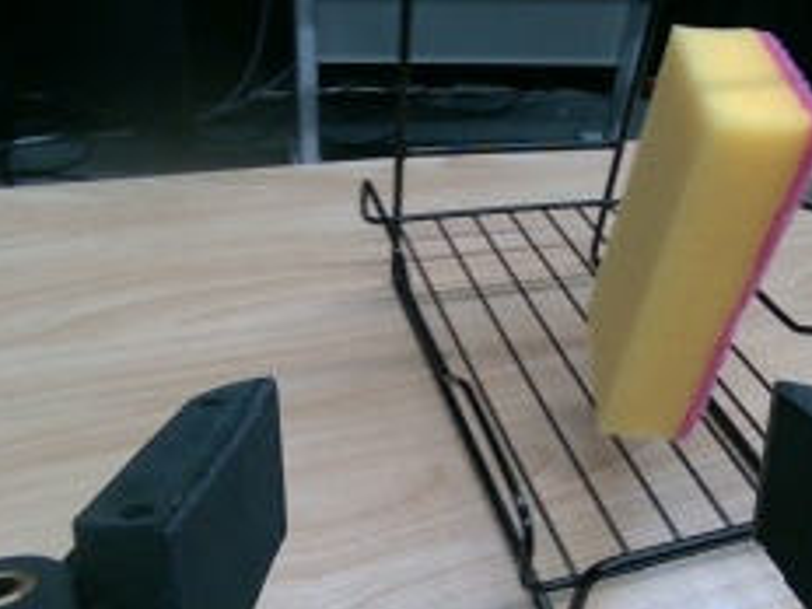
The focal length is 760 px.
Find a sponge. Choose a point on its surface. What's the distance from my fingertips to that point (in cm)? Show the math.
Where the fingertips would meet: at (517, 432), depth ~ 11.2 cm
Sponge: at (740, 124), depth ~ 17.9 cm
Ahead = object depth - fingertip depth = 17.9 - 11.2 = 6.7 cm
Right of the fingertips ~ 6.0 cm
Down from the fingertips ~ -6.9 cm
Total distance = sqrt(ahead**2 + right**2 + down**2) = sqrt(6.7**2 + 6.0**2 + (-6.9)**2) = 11.3 cm
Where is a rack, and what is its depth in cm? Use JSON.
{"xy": [614, 505], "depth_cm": 27.2}
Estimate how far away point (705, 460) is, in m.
0.29
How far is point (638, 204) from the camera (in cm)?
23.3
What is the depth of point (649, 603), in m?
0.24
